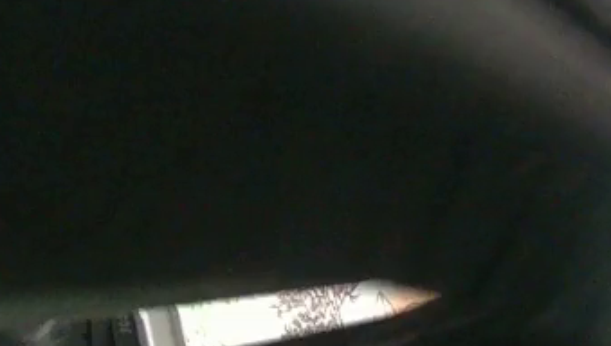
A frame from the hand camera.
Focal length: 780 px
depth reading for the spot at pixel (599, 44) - 0.049 metres
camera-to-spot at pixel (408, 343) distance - 0.046 metres
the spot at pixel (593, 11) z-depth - 0.048 metres
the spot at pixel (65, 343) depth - 0.332 metres
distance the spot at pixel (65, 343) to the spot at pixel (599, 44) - 0.319 metres
